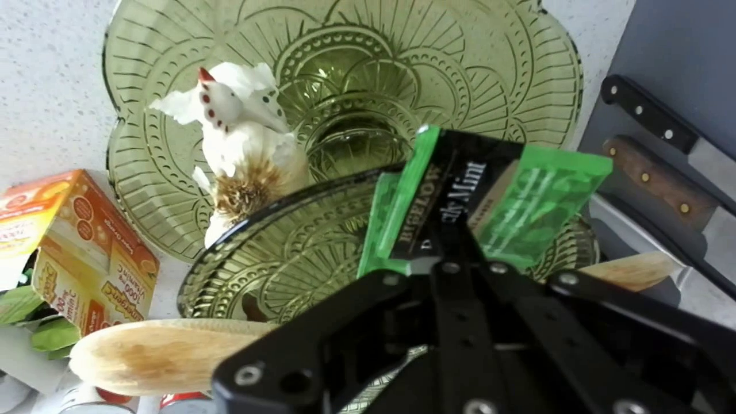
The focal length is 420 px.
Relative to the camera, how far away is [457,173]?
0.494 feet

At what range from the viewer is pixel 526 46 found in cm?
26.1

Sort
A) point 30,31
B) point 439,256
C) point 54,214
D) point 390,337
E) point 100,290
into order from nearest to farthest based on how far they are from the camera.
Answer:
point 390,337, point 439,256, point 30,31, point 54,214, point 100,290

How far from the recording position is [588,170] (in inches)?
6.14

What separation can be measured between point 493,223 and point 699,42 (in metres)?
0.29

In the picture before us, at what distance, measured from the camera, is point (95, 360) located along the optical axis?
0.18 m

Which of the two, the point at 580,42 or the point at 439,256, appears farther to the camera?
the point at 580,42

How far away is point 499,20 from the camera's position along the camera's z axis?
0.809 ft

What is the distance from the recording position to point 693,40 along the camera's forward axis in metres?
0.33

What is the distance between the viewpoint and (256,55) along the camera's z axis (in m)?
0.23

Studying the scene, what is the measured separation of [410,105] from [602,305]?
0.626 feet

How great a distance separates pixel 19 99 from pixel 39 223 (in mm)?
98

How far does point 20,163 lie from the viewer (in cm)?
36.2

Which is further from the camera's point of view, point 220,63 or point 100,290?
point 100,290

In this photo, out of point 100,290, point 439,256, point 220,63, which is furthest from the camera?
point 100,290

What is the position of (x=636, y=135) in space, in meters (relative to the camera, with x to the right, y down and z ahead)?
(0.238, -0.065, 0.379)

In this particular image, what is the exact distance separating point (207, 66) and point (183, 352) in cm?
14.9

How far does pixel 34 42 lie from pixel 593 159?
371mm

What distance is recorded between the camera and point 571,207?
0.545 ft

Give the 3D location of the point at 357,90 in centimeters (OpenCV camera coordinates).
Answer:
(-0.9, -7.3, 26.0)

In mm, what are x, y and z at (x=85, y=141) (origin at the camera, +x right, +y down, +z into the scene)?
(-243, -57, 360)

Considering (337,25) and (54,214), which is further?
(54,214)
